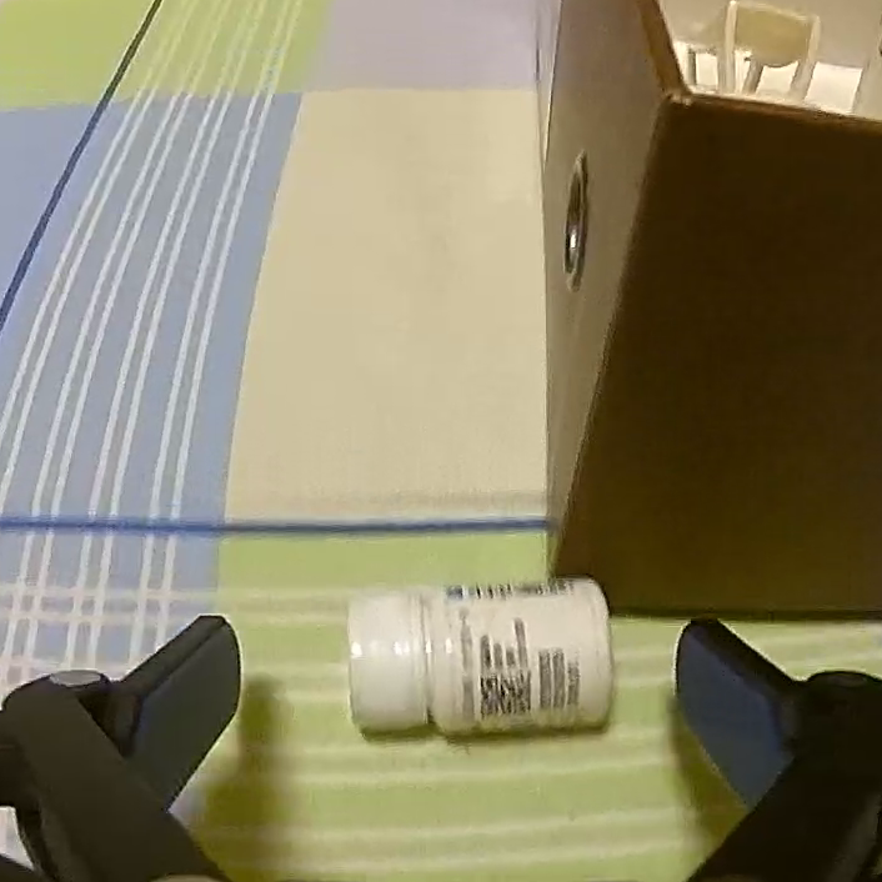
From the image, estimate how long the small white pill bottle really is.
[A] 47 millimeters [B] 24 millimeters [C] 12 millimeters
A

